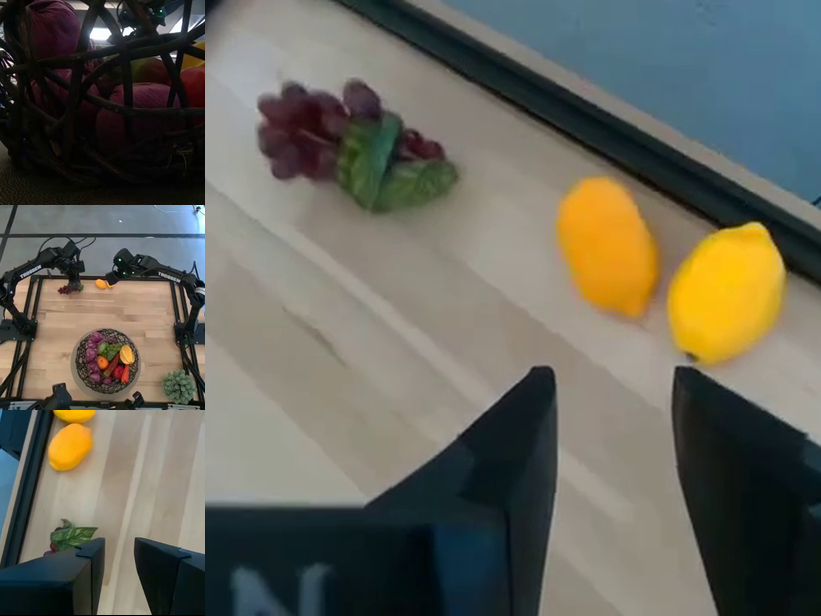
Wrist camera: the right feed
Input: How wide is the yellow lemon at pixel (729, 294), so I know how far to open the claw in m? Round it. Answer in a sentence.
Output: To grasp the yellow lemon at pixel (729, 294), the gripper must open about 0.06 m.
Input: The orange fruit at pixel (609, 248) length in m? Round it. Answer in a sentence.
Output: The maximum extent of the orange fruit at pixel (609, 248) is roughly 0.08 m.
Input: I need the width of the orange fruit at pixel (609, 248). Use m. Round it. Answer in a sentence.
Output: The breadth of the orange fruit at pixel (609, 248) is about 0.05 m.
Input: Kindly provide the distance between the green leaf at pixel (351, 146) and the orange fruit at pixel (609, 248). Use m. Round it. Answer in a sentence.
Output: The direct distance between the green leaf at pixel (351, 146) and the orange fruit at pixel (609, 248) works out to 0.16 m.
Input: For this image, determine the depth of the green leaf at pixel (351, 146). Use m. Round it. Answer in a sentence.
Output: The z-distance from the camera to the green leaf at pixel (351, 146) is 0.31 m.
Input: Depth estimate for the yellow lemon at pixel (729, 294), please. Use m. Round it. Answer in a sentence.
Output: The yellow lemon at pixel (729, 294) appears at a camera distance of 0.26 m.
